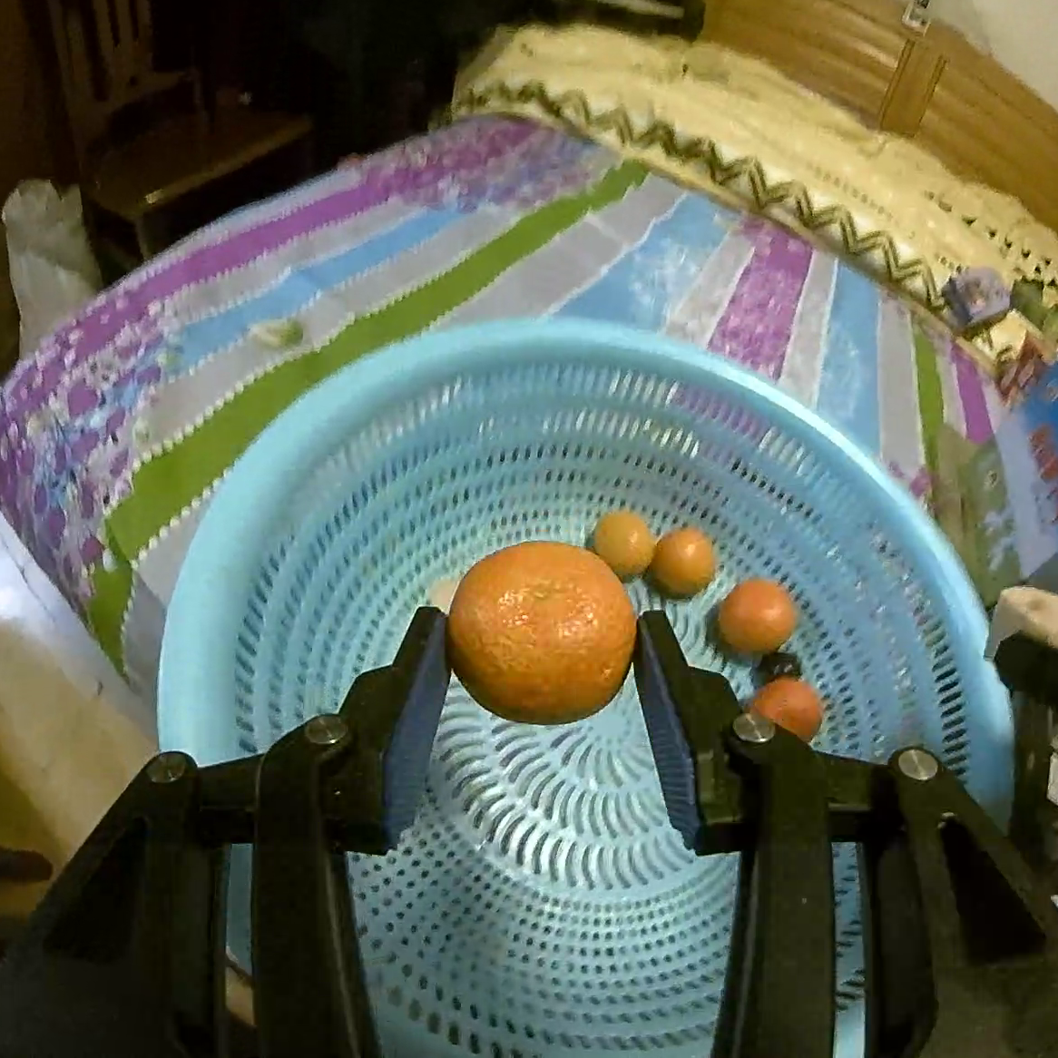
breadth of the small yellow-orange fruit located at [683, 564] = 38 mm.
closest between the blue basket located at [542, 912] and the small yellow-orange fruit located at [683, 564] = The blue basket.
